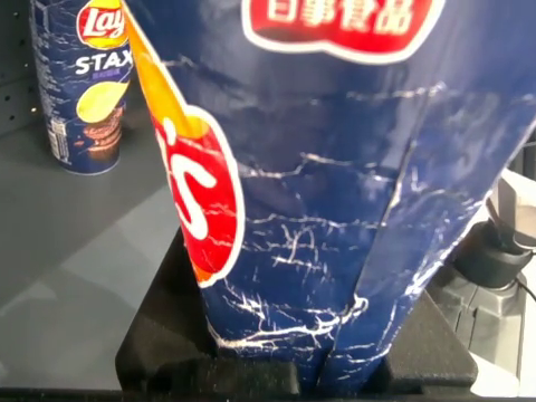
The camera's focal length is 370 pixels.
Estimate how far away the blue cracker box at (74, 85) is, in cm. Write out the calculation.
Physical size ≈ 7.3 cm
Edge pixels: (40, 90), (129, 78)
Apparent size = √((129 − 40)² + (90 − 78)²) = 90 px
Distance = focal length × physical size / apparent size = 370 × 7.3 / 90 = 30.0 cm
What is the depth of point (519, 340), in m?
0.35
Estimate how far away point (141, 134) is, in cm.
43.4
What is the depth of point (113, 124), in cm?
35.0
